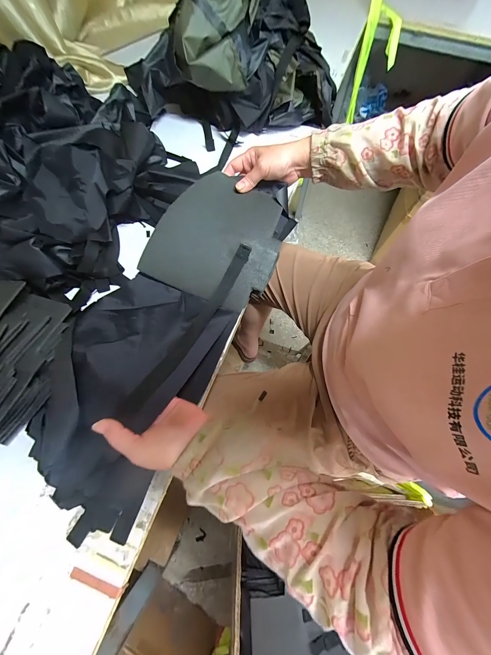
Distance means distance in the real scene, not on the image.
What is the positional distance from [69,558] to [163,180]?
64.1cm

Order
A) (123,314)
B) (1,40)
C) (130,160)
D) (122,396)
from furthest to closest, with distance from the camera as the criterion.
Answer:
(1,40)
(130,160)
(123,314)
(122,396)

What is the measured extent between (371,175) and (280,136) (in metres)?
0.397

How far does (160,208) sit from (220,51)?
1.123 ft

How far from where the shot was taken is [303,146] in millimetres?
378

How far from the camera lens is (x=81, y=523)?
31.8 centimetres

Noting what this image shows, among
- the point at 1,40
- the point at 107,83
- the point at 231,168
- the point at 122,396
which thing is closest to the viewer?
the point at 122,396

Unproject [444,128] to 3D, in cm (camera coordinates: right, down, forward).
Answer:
(24.4, -24.2, 27.9)

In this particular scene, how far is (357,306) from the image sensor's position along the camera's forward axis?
0.338 metres

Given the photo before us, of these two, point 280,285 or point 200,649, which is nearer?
point 280,285

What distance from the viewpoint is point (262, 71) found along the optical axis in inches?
21.34

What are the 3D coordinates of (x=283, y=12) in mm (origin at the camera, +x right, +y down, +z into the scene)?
(88, -710, 528)

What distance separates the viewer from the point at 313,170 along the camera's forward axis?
1.280 ft

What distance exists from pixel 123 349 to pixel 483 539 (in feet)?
1.204

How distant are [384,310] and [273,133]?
2.016 feet

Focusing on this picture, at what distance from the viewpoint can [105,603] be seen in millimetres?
295

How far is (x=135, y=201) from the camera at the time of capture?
0.493 m

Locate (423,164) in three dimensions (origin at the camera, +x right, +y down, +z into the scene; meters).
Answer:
(0.246, -0.224, 0.318)

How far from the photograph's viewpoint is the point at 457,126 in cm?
26.0

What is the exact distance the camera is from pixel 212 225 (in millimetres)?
396

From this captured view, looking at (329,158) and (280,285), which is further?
(280,285)

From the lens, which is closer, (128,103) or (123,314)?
(123,314)

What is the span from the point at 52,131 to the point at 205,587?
131.9 centimetres
